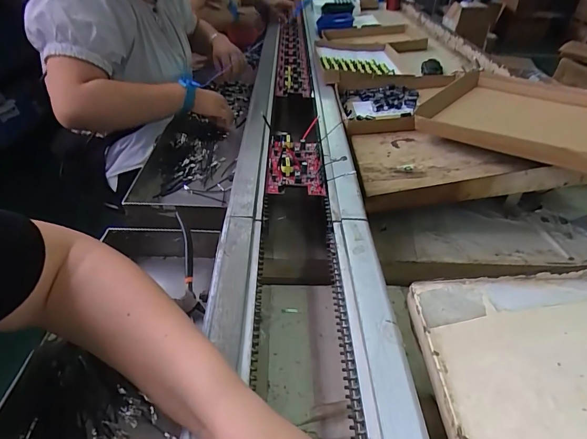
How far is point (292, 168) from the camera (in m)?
0.638
